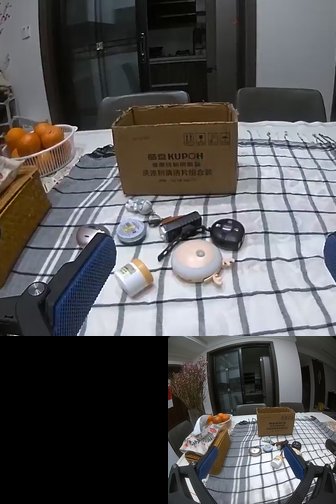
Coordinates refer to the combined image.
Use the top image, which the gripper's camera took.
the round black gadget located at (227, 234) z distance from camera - 1.2 ft
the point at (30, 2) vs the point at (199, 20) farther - the point at (199, 20)
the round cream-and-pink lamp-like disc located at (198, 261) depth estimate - 1.0 ft
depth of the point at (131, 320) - 0.9 ft
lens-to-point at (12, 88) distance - 5.8 ft
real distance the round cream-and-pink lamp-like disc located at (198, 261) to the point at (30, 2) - 6.9 ft
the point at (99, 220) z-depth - 1.5 ft
